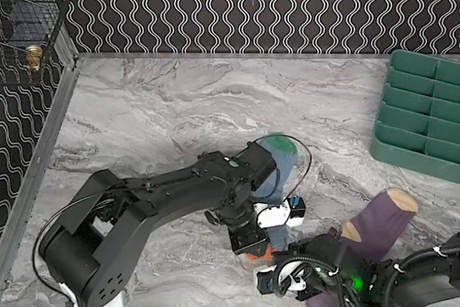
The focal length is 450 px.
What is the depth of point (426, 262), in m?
0.57
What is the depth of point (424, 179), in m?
1.00
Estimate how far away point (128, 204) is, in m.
0.52
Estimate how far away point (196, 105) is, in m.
1.13
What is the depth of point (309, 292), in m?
0.80
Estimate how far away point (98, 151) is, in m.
1.04
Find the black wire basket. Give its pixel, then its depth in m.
(6, 17), 0.936 m
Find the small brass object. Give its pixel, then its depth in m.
(34, 52), 0.829 m
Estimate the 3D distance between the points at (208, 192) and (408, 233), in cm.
50.6
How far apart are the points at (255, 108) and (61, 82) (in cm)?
55.6
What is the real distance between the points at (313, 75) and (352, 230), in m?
0.44
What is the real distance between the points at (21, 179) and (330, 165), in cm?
71.7
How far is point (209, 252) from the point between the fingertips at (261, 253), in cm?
10.5
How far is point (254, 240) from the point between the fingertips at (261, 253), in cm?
10.7
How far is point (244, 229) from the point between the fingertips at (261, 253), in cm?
12.2
